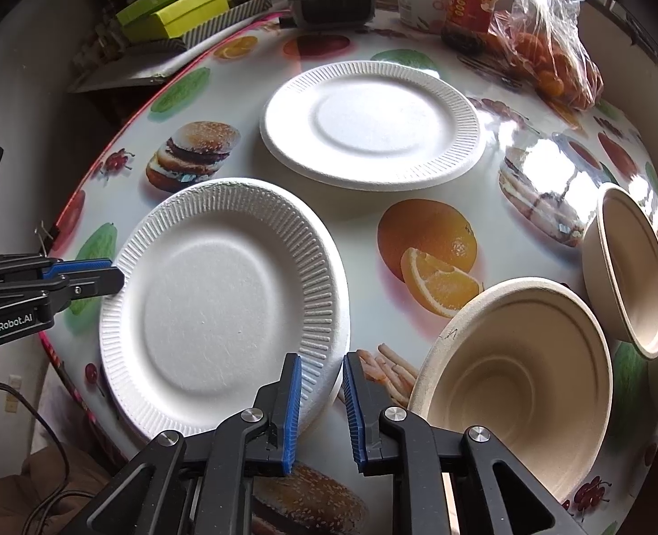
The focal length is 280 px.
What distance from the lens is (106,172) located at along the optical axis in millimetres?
226

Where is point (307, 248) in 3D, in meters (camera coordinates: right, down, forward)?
(-0.011, -0.010, 0.147)

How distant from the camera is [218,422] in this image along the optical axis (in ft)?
0.419

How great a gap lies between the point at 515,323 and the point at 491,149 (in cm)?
15.3

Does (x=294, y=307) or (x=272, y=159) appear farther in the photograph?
(x=272, y=159)

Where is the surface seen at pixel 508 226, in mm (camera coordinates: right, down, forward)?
(128, -31, 165)

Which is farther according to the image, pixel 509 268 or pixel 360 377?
pixel 509 268

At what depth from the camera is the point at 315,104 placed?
0.209 meters

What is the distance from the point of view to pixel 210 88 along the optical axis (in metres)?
0.251

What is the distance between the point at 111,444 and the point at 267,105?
30.1cm

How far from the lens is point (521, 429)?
0.119 m

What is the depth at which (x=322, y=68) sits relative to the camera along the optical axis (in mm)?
220

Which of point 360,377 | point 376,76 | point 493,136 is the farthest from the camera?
point 376,76

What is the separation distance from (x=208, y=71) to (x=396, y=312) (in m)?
0.362

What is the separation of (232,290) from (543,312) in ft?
0.572

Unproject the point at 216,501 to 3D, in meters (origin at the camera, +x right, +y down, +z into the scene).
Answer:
(-0.024, 0.050, 0.040)

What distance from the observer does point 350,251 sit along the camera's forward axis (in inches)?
6.53

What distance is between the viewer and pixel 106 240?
192 millimetres

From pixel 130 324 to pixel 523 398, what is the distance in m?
0.263

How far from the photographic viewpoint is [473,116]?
179 millimetres

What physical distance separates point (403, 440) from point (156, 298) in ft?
0.556

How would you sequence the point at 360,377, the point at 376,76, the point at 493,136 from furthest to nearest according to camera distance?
the point at 376,76 → the point at 493,136 → the point at 360,377

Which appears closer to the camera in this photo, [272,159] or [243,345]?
[243,345]
